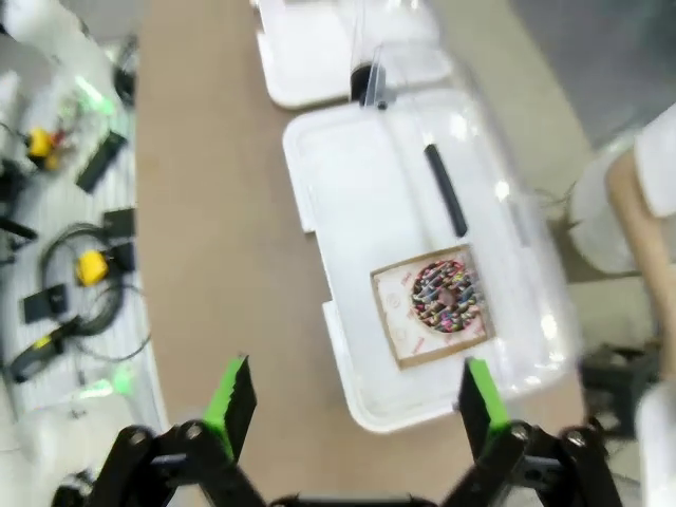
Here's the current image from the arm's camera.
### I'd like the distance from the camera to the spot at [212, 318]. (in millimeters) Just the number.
504

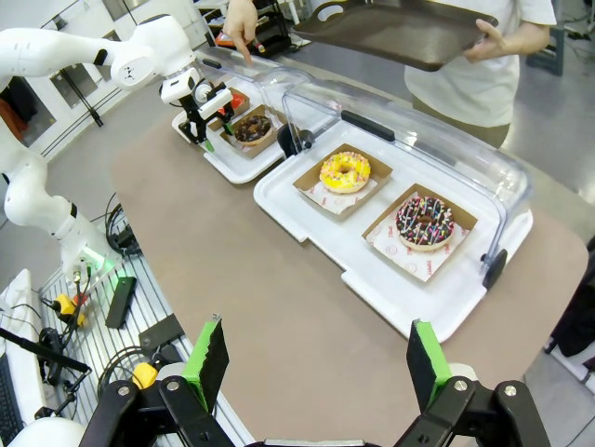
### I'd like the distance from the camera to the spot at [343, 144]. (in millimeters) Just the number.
654

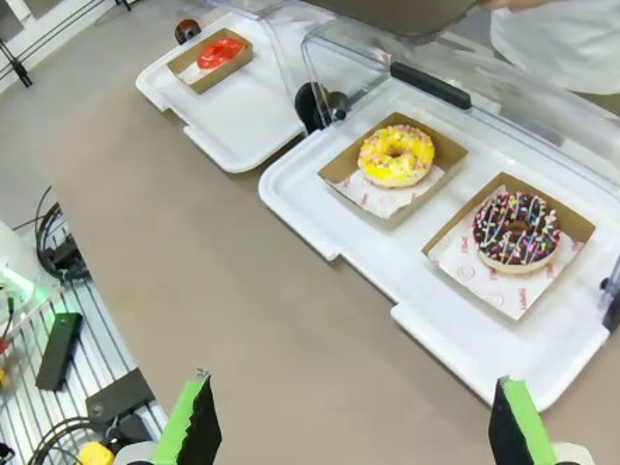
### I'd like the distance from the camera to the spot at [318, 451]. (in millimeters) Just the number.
460

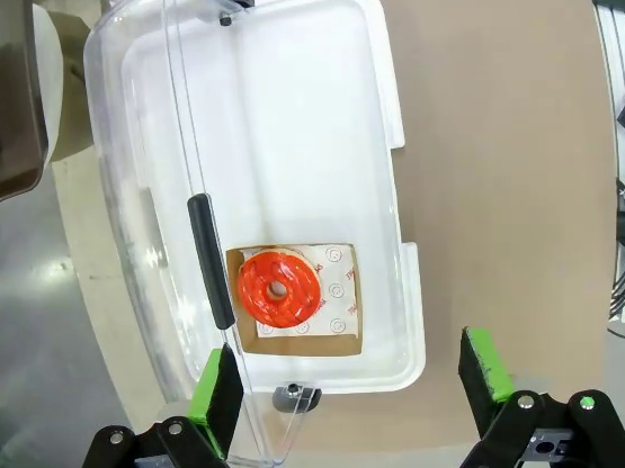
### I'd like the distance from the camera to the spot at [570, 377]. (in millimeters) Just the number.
441

